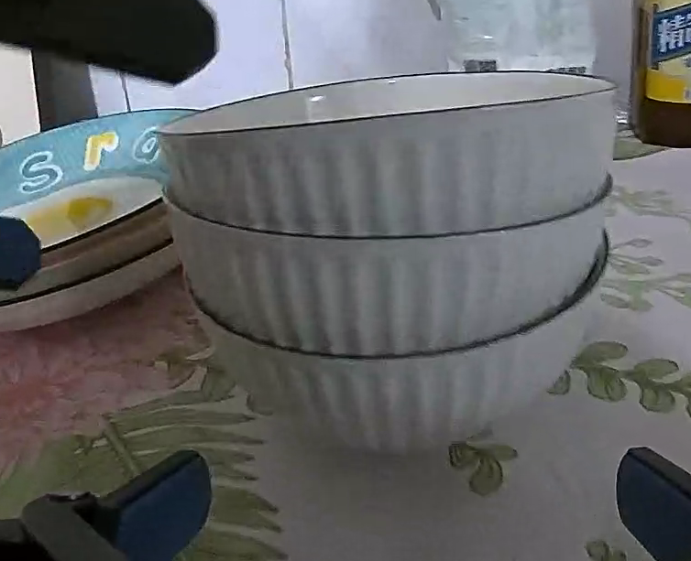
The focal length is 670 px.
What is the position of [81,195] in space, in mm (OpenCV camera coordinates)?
(-146, -47, 355)

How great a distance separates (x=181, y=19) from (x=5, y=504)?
168mm

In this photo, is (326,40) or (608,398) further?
(326,40)

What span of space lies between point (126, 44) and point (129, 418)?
6.32 inches

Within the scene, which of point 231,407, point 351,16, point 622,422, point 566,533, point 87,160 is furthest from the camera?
point 351,16

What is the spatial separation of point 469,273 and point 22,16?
0.09 metres

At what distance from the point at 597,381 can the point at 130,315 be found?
0.19 metres

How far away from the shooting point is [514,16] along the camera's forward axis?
404 mm

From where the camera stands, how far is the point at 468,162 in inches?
4.42

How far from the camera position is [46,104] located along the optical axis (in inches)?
20.26

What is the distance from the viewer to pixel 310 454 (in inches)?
7.85

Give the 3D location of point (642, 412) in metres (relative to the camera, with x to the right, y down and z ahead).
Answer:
(0.093, 0.041, 0.198)

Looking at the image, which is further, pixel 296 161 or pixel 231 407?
pixel 231 407

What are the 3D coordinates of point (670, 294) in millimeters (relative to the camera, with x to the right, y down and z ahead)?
(131, 5, 255)

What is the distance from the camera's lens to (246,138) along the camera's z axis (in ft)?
0.40

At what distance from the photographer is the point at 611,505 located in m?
0.17

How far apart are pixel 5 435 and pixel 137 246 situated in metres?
0.09

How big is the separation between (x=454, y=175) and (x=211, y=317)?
0.07 meters

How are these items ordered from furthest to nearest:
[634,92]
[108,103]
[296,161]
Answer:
[108,103]
[634,92]
[296,161]

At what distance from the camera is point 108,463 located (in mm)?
204

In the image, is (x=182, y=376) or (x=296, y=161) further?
(x=182, y=376)

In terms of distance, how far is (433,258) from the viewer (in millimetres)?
124

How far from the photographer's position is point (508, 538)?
163mm
